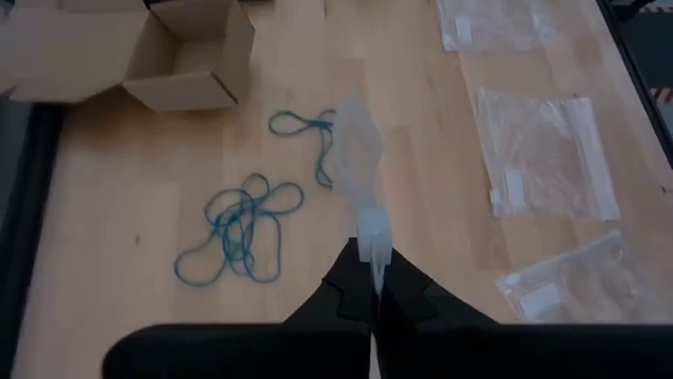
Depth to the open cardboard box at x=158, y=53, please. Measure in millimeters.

Somewhere near 376 mm.

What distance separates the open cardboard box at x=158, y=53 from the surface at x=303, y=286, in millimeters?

Looks like 301 mm.

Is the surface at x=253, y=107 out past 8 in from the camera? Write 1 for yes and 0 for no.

1

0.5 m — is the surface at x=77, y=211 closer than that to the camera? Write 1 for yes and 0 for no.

1

